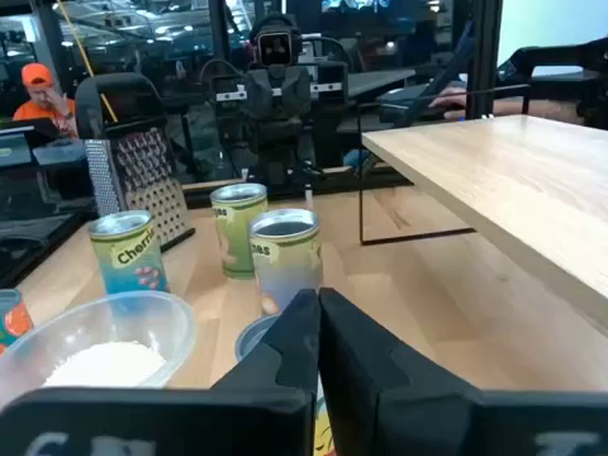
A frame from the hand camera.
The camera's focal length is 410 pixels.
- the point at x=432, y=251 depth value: 0.52 m
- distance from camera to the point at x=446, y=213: 0.63 m
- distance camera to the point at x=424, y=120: 0.76 m
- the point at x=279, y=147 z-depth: 0.73 m
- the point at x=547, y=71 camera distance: 0.84 m
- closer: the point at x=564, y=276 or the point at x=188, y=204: The point at x=564, y=276
